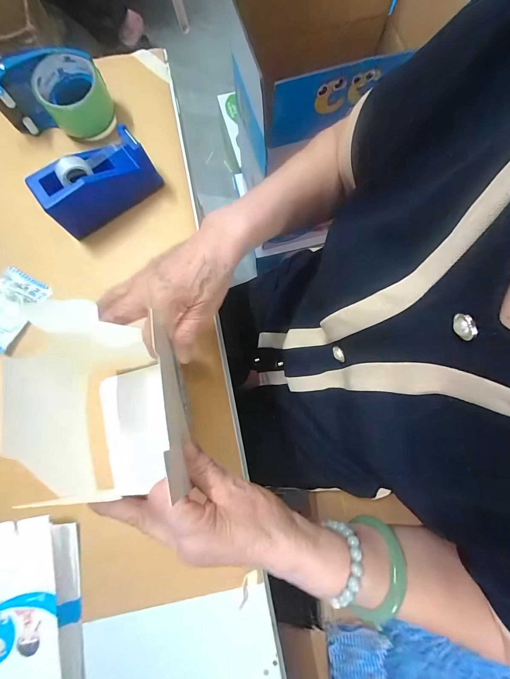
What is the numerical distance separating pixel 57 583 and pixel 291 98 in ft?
2.199

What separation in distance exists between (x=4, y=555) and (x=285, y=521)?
1.051 feet

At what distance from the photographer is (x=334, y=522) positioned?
0.266 meters

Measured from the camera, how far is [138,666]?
344 mm

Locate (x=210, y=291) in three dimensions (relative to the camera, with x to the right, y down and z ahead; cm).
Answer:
(-4.1, -4.4, 26.3)

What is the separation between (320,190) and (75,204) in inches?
12.13

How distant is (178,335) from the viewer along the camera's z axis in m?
0.268

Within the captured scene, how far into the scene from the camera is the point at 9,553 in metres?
0.310

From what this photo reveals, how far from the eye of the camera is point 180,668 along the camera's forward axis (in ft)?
1.167

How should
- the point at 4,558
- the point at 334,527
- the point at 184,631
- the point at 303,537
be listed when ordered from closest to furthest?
the point at 303,537
the point at 334,527
the point at 4,558
the point at 184,631

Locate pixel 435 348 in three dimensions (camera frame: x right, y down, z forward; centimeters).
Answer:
(12.5, 0.6, 19.8)

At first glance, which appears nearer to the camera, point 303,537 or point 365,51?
point 303,537

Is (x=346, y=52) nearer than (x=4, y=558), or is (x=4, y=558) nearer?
(x=4, y=558)

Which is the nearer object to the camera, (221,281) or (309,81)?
(221,281)

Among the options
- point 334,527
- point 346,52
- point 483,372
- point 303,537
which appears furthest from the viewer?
point 346,52

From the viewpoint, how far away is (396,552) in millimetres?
249

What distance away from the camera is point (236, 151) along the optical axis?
96.7 cm

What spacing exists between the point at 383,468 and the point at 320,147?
0.344 meters

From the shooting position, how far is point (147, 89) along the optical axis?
469mm

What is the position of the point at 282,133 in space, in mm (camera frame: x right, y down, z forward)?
(45, -337, 469)

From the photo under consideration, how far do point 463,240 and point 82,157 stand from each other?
0.431m

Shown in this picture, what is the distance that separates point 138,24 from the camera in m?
1.252

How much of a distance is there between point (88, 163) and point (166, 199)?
0.109 meters
